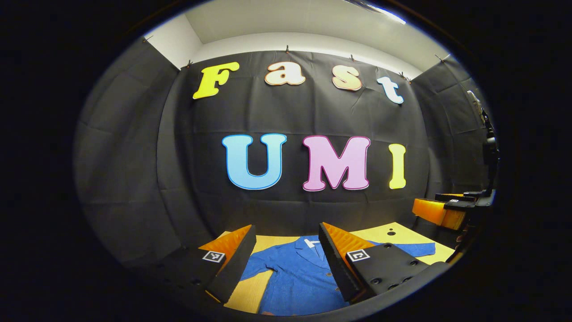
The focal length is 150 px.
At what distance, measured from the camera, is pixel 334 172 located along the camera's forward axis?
2.246ft

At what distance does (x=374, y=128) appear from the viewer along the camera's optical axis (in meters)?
0.67

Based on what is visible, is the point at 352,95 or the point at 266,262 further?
the point at 352,95

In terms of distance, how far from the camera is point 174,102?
66.1 cm

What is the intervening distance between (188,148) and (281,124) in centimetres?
58.5

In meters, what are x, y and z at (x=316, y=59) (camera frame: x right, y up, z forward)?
(0.196, 0.768, 0.671)

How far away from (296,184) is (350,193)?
29.5 centimetres

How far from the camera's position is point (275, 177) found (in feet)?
2.31

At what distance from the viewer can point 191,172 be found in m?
0.73

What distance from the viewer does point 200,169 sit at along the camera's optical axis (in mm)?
724

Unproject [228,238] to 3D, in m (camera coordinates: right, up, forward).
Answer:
(-0.052, -0.075, 0.105)

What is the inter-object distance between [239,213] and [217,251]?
0.72 meters

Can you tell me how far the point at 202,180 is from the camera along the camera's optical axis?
726 mm

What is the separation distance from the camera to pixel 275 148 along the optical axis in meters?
0.70

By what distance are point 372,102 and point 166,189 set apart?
4.410ft

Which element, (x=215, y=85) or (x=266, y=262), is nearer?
(x=266, y=262)

